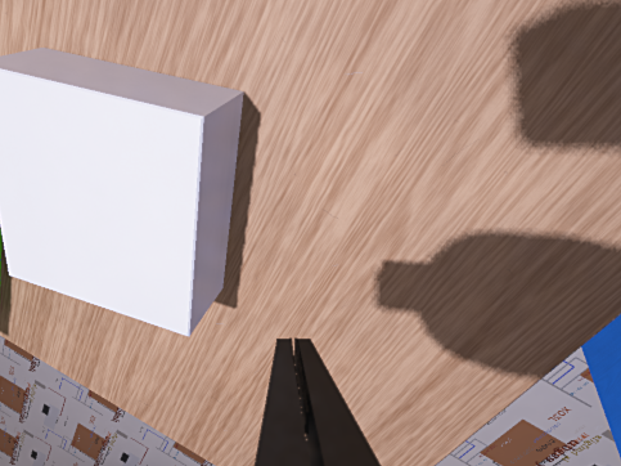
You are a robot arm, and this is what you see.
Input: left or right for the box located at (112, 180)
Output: Left
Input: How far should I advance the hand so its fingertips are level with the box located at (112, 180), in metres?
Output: 0.070 metres
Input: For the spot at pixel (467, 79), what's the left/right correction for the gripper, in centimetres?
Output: 6.6 centimetres right
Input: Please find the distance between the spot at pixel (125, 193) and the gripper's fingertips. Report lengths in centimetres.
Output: 9.7 centimetres
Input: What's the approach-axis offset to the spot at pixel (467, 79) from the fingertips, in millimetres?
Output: 62 millimetres
